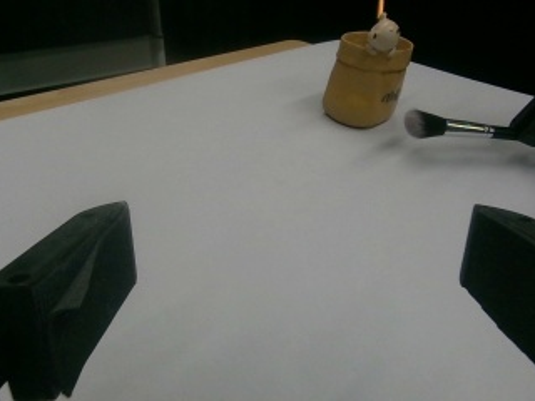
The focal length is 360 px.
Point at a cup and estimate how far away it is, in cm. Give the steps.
Position in the image: (366, 79)
Edges: (334, 70), (400, 88)
Size in pixels = √((400 − 334)² + (88 − 70)²) = 68 px
Real size ≈ 6.9 cm
Distance from the camera = focal length × real size / size in pixels = 360 × 6.9 / 68 = 36.5 cm
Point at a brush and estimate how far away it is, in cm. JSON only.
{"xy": [443, 127], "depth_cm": 31.8}
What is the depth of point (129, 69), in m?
1.690
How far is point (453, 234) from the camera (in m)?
0.258
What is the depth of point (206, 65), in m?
0.563
